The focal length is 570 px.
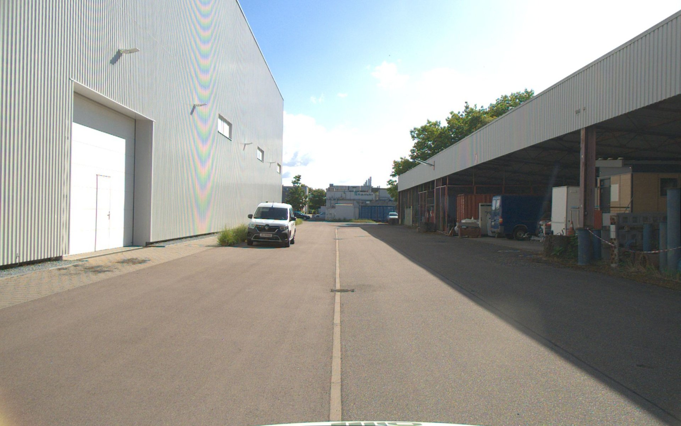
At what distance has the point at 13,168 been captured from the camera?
39.3ft

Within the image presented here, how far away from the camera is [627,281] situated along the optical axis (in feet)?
39.9

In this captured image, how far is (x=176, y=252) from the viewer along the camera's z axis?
62.8ft

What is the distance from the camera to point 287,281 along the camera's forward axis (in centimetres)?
1295

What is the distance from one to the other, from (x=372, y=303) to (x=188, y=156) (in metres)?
18.2

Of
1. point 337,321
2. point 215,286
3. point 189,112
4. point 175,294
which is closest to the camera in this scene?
point 337,321

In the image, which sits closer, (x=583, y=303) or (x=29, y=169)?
(x=583, y=303)

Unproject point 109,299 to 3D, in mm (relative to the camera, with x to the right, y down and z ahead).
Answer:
(-3863, 1399, 9355)

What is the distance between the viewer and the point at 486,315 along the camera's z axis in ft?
27.8

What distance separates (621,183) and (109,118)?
17.1 metres

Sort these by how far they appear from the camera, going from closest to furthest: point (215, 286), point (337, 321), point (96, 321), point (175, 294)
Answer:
point (96, 321) < point (337, 321) < point (175, 294) < point (215, 286)

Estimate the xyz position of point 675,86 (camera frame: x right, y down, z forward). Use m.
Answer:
(7.37, -2.62, 12.82)

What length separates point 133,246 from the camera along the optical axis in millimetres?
20570

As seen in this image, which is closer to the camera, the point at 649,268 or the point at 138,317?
the point at 138,317

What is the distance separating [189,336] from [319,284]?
578 cm

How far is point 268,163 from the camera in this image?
56.0 metres

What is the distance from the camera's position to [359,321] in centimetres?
832

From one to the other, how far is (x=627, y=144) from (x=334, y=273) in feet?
71.7

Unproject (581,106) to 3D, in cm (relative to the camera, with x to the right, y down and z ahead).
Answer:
(727, -302, 1767)

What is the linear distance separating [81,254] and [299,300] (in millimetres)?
9445

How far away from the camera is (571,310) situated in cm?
871

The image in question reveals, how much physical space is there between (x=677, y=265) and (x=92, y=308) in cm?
1239
